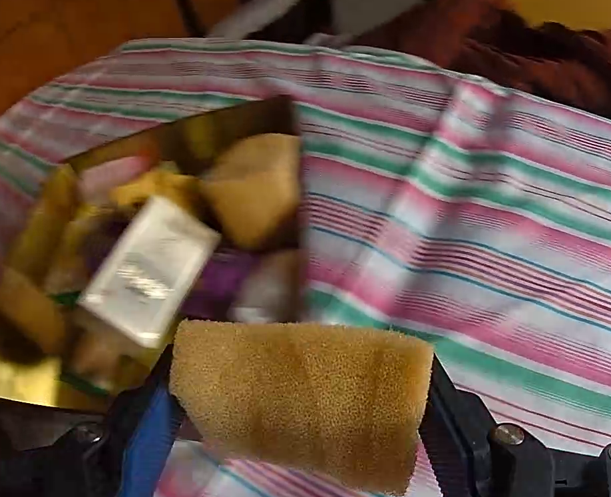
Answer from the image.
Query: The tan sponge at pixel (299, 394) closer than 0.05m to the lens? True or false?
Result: False.
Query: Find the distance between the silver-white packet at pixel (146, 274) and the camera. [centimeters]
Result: The depth is 24.4cm.
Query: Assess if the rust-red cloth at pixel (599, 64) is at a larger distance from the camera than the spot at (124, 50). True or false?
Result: False.
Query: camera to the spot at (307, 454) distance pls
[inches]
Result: Its depth is about 3.6in.
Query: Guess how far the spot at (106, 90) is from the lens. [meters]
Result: Roughly 0.619m from the viewpoint.
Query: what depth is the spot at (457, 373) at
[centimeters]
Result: The depth is 22.5cm.
